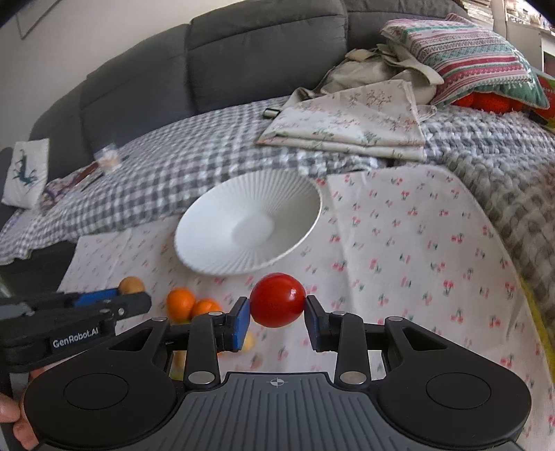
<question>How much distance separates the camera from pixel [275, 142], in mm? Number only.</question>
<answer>451</answer>
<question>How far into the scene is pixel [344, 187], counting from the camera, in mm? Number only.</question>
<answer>384</answer>
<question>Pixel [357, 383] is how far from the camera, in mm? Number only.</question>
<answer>54</answer>
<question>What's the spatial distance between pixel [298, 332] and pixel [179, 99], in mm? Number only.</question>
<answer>929</answer>
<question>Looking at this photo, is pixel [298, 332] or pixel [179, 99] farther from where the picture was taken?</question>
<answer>pixel [179, 99]</answer>
